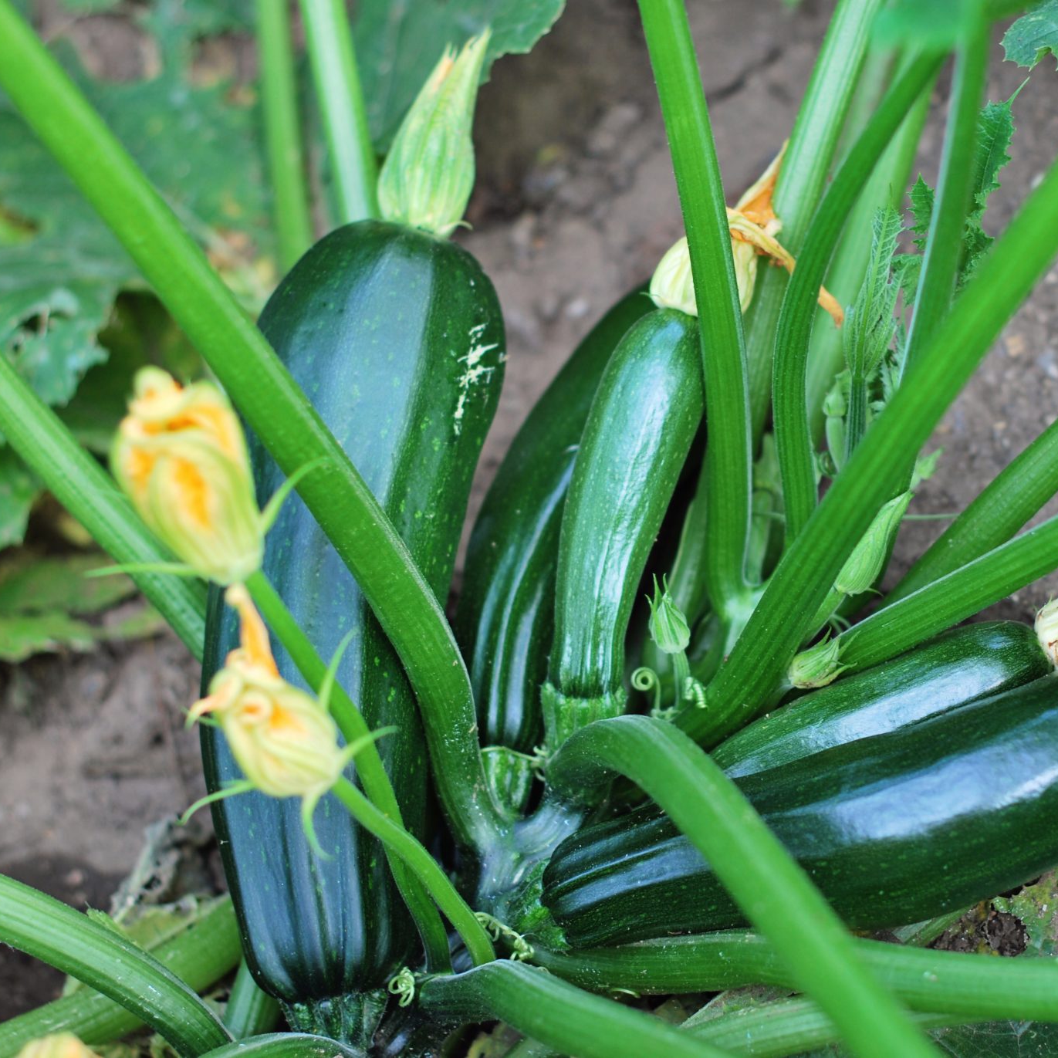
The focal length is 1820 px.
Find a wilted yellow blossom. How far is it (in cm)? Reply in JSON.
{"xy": [190, 474], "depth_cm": 35.9}
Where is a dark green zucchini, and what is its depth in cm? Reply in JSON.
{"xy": [419, 462], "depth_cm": 53.9}
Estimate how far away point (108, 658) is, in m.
0.696
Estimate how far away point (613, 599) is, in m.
0.534
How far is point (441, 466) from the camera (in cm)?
54.6
